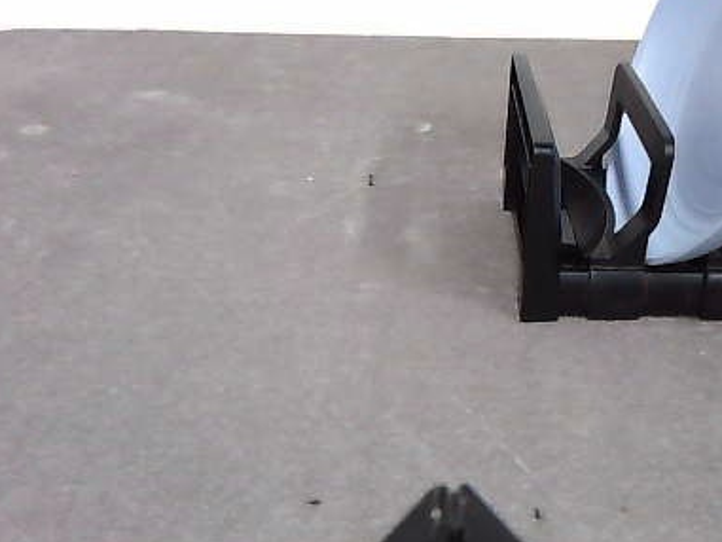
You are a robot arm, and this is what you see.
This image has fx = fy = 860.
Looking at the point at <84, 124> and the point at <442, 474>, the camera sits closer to the point at <442, 474>.
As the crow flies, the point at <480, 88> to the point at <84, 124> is twenty-six centimetres.
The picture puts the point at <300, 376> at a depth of thirty-four centimetres.
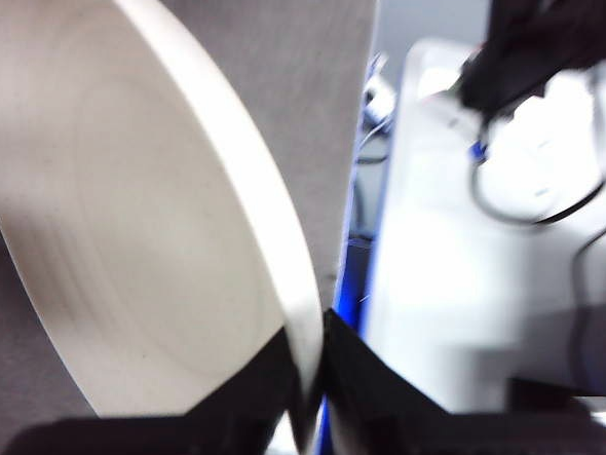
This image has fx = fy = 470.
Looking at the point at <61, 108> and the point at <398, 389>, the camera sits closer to the point at <398, 389>.
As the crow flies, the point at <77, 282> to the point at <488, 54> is thirty-four centimetres.
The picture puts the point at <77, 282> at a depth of twenty-one centimetres.
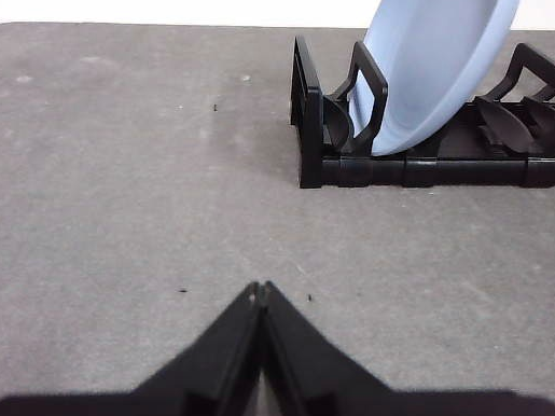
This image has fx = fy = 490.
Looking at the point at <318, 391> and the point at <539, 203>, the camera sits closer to the point at <318, 391>.
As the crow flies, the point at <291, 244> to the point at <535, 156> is twenty centimetres.
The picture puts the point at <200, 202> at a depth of thirty-five centimetres.
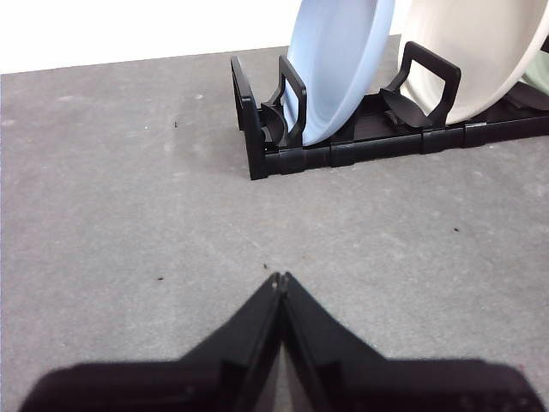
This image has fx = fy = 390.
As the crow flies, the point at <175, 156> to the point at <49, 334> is twenty-one centimetres.
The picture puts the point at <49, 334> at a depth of twenty-four centimetres.
